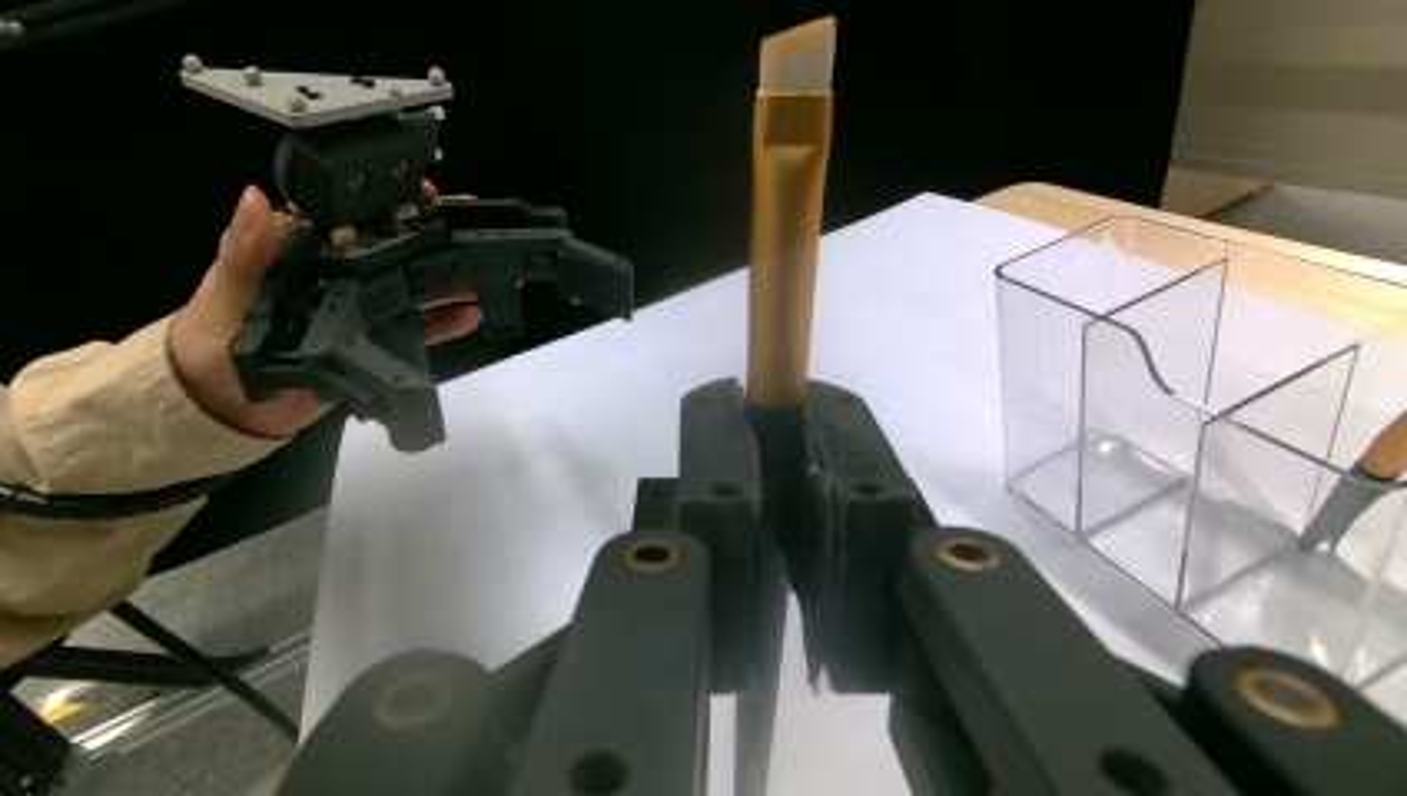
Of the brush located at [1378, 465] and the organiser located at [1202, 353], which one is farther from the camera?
Probably the organiser.

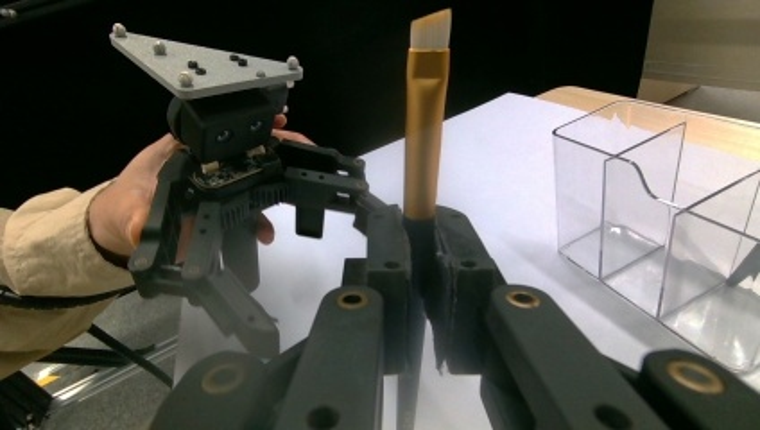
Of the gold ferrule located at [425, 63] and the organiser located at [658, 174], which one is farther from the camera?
Probably the organiser.

